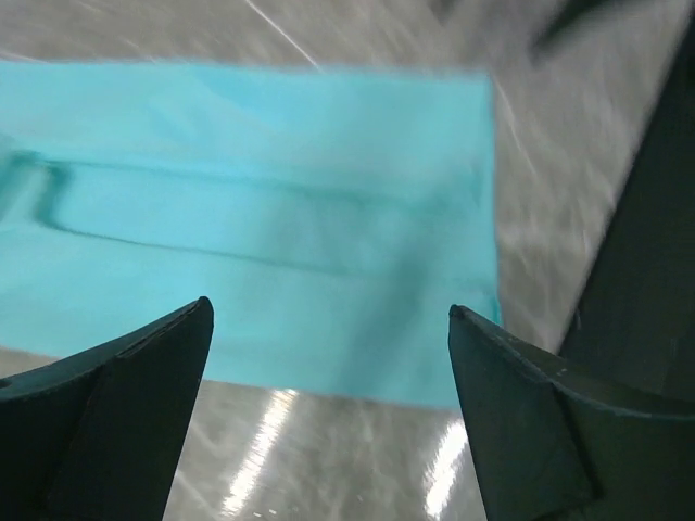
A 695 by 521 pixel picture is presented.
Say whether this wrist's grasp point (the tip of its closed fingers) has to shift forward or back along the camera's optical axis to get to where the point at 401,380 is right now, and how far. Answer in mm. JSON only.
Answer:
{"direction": "forward", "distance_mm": 145}

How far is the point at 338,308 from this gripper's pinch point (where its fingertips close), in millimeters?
160

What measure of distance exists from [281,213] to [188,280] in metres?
0.088

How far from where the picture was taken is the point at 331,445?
0.951 feet

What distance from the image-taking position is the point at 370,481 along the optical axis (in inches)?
11.14

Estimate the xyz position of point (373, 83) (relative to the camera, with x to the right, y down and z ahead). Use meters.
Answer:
(0.022, -0.146, 0.344)

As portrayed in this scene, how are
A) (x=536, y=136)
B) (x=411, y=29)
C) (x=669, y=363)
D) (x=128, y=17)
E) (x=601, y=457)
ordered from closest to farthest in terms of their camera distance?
(x=601, y=457) → (x=669, y=363) → (x=536, y=136) → (x=411, y=29) → (x=128, y=17)

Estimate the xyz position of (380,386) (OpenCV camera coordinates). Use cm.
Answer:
(2.4, 8.6, 29.4)

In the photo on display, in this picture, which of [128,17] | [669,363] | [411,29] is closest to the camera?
[669,363]

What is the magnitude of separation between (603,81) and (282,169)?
0.258 m

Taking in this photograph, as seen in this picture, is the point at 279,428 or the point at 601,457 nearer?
the point at 601,457

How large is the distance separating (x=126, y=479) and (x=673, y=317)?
328 mm

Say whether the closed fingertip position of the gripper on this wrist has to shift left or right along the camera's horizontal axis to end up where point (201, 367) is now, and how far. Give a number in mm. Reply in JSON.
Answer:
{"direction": "left", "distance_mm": 42}

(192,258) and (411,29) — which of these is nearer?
(192,258)

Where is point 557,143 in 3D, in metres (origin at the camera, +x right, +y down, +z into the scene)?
(0.160, -0.090, 0.319)

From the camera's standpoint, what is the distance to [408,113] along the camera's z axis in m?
0.335

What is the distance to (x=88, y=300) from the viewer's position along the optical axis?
32.5 centimetres

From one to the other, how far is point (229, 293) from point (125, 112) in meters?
0.176

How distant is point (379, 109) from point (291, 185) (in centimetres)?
9.3

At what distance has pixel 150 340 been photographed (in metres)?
0.105

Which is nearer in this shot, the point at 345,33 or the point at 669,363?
the point at 669,363

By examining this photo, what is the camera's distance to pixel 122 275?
326 mm

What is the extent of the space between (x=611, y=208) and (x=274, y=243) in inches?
9.79

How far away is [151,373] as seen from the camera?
0.104m

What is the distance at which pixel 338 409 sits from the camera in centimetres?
29.4

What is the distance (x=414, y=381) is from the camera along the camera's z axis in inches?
11.53

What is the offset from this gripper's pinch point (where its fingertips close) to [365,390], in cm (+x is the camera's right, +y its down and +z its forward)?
(1.9, 7.1, 14.6)
